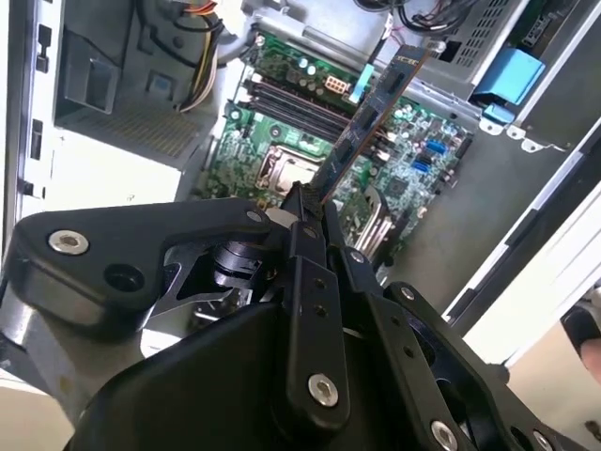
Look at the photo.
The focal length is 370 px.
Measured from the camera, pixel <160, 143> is 27.5 cm away.
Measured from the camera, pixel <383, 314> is 9.0 cm away.
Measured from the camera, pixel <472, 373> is 9.0 cm away.
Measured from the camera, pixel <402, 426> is 6.6 cm away.
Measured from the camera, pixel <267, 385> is 6.7 cm away.
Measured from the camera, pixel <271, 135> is 38.3 cm away.
